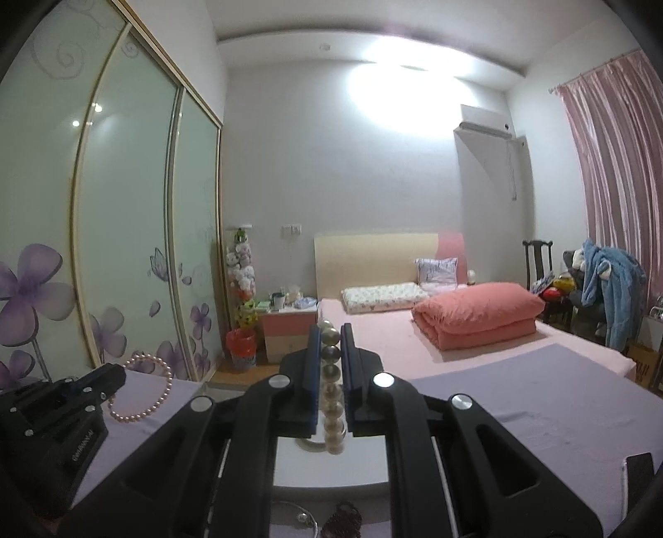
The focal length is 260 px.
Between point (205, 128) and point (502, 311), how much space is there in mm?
2518

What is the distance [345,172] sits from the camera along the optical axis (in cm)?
222.5

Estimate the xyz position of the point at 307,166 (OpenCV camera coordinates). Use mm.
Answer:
(-214, -950, 2207)

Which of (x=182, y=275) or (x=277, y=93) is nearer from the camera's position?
(x=182, y=275)

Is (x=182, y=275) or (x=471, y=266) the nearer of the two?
(x=182, y=275)

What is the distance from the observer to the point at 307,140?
2182mm

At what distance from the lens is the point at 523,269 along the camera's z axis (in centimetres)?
237.5

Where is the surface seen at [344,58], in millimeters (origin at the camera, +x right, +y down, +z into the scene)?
(148, -2306, 2064)

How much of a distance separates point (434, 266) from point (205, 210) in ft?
6.701

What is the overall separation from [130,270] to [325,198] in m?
1.703

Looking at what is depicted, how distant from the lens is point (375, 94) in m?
2.154

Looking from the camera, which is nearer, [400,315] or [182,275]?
[182,275]

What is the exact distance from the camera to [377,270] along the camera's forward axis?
87.94 inches

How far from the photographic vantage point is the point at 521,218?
7.666ft

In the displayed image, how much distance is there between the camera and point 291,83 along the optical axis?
2.109 metres

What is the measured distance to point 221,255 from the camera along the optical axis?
2173 mm

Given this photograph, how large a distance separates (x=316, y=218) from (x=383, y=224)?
0.610 meters
